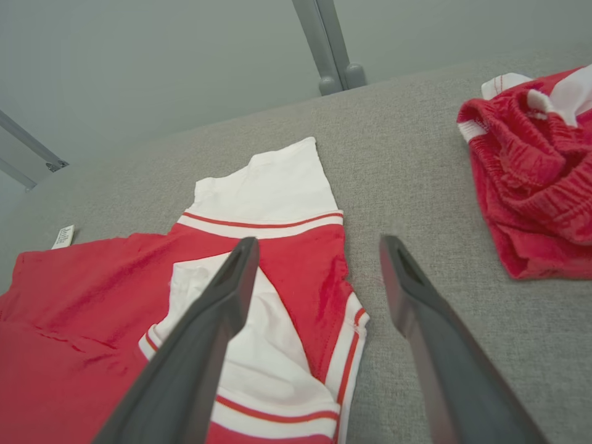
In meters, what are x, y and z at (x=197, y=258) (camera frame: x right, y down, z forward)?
(-0.080, 0.030, 0.251)

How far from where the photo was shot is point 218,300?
7.9cm

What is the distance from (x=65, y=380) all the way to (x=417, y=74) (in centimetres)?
43.3

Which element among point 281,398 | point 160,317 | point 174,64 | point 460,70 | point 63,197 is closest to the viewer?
point 281,398

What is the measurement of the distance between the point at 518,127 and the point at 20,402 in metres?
0.410

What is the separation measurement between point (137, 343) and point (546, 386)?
0.252m

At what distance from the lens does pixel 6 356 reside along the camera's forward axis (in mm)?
269

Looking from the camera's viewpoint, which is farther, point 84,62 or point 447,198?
point 84,62

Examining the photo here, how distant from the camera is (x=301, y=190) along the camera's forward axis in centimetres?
25.9

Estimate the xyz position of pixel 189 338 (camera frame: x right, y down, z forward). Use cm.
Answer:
(-2.4, 2.6, 6.9)

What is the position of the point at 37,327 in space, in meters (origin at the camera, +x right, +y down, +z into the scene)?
(-0.238, 0.097, 0.279)

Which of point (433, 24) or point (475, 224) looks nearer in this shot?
point (475, 224)

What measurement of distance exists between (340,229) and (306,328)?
0.230 feet

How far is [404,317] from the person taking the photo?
80 millimetres

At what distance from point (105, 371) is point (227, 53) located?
2.029 ft

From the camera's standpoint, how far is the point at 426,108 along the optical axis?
0.272 metres

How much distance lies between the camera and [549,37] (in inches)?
19.71

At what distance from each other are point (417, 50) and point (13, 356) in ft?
2.385

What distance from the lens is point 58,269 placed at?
0.330 metres

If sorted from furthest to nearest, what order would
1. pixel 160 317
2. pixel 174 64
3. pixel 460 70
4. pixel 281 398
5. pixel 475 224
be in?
pixel 174 64, pixel 460 70, pixel 160 317, pixel 475 224, pixel 281 398

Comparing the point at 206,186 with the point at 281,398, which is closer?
the point at 281,398

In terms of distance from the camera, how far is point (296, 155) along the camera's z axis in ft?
0.961

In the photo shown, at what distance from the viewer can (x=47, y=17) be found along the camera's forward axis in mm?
632
